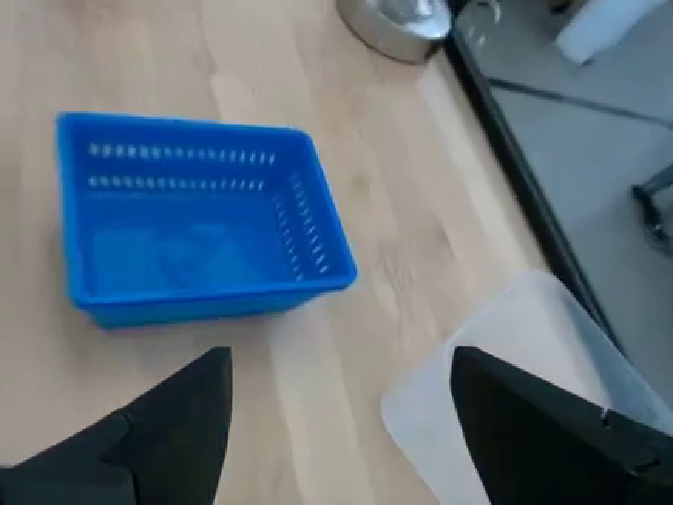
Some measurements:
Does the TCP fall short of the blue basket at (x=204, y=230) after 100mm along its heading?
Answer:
yes
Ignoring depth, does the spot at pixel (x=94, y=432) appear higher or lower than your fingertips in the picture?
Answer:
lower
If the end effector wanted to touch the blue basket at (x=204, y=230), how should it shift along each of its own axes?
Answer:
left: 69mm, down: 28mm, forward: 221mm
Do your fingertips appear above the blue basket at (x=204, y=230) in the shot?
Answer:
no
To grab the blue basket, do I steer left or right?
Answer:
left
